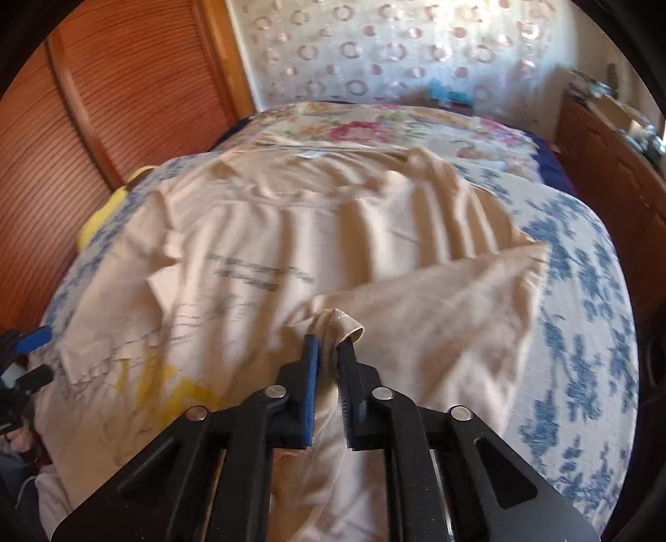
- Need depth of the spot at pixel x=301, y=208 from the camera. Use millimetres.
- Its depth is about 204 millimetres.
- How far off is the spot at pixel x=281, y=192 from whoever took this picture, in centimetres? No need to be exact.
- About 23 centimetres.
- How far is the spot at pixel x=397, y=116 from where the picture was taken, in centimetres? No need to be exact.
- That's 94 centimetres.
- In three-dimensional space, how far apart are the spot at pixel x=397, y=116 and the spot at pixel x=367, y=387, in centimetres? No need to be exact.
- Somewhere around 117 centimetres.
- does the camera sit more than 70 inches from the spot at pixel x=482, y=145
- no
